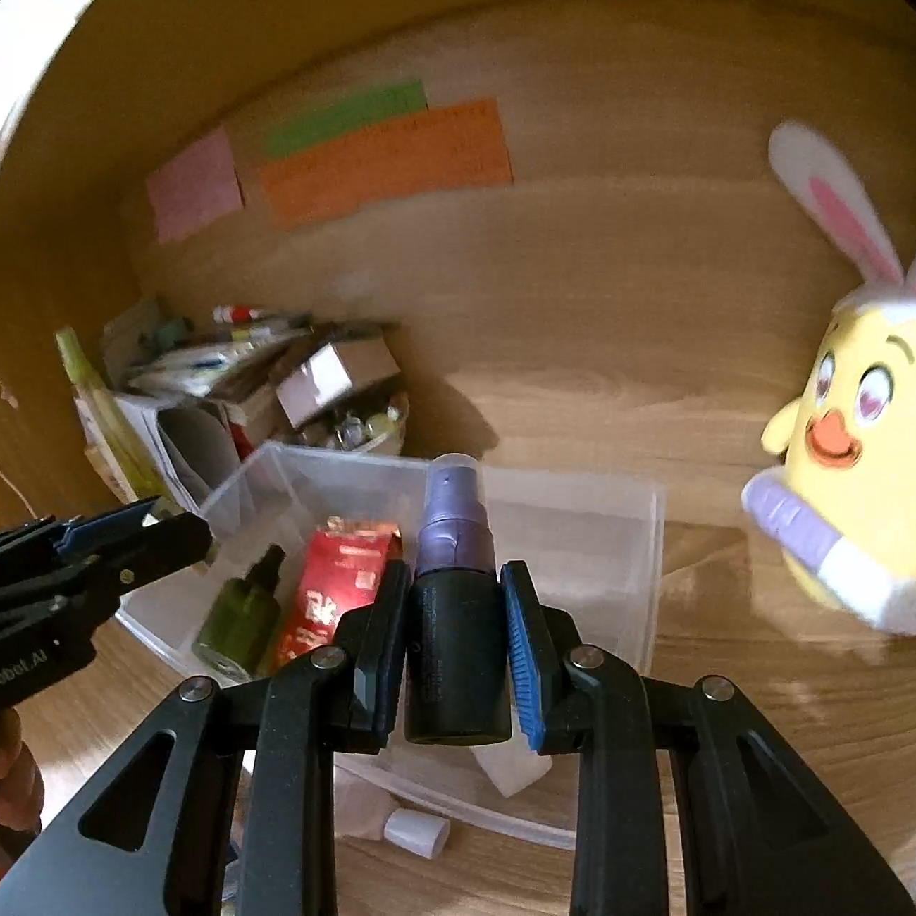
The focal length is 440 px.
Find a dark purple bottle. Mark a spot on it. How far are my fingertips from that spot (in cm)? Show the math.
Where the fingertips would meet: pixel (454, 586), depth: about 12.9 cm
Dark purple bottle: pixel (456, 621), depth: about 9.8 cm
Ahead = object depth - fingertip depth = 9.8 - 12.9 = -3.1 cm
Right of the fingertips: about 0.0 cm
Down from the fingertips: about 0.0 cm
Straight-line distance = sqrt(ahead^2 + right^2 + down^2) = sqrt((-3.1)^2 + 0.0^2 + 0.0^2) = 3.1 cm
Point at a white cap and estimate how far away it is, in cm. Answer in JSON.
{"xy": [417, 831], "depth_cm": 13.2}
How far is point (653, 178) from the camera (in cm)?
20.1
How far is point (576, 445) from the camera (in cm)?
34.2
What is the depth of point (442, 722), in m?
0.083
